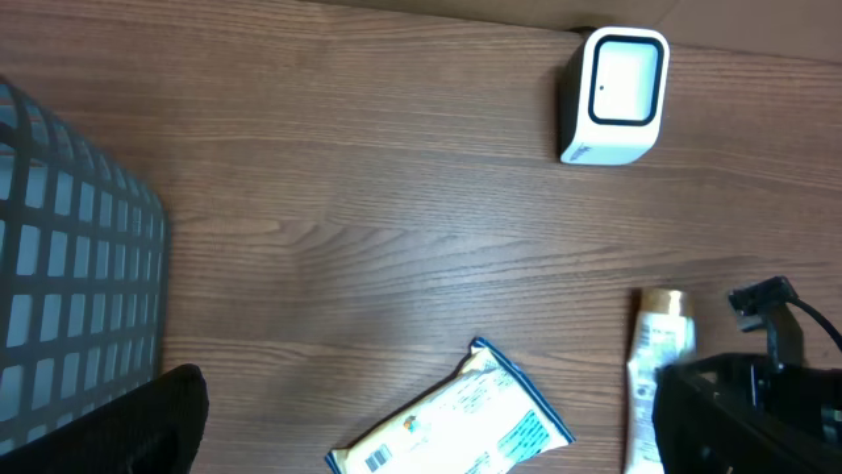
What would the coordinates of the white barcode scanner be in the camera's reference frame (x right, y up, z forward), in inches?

(7.3, 5.9, 16.5)

